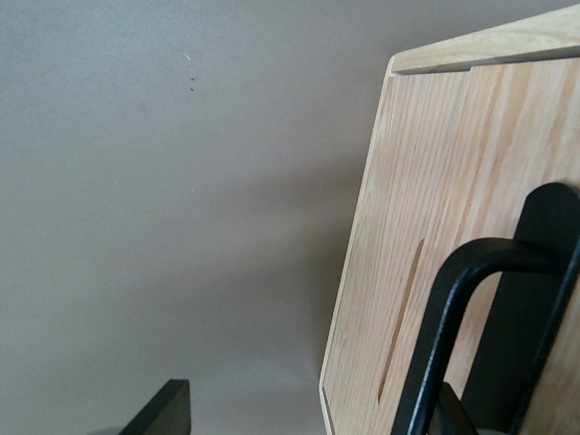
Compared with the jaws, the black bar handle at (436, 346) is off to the right.
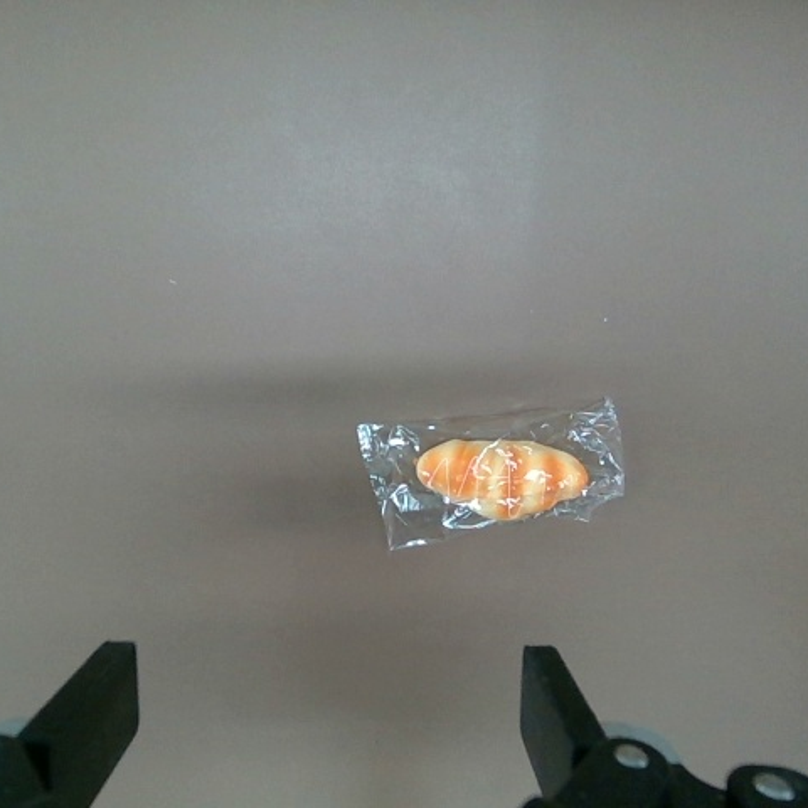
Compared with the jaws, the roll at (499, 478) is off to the right.
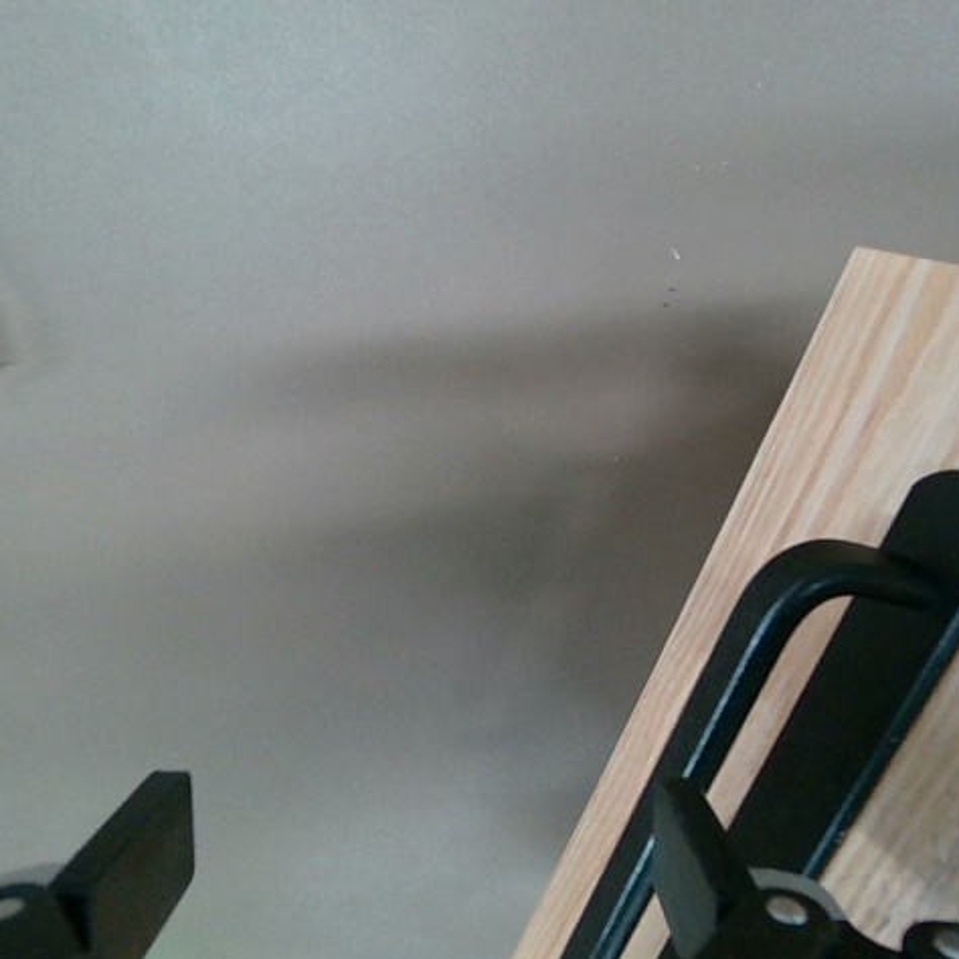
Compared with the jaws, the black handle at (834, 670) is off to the right.
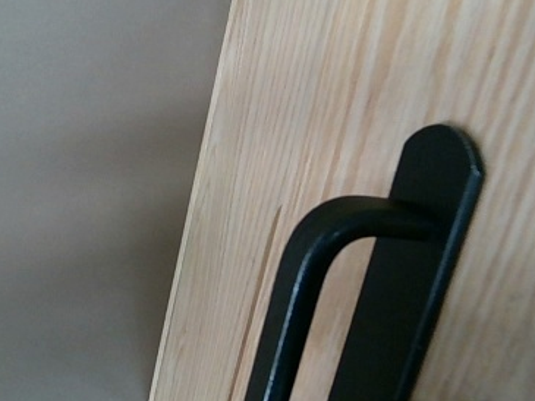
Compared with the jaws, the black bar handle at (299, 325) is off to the right.
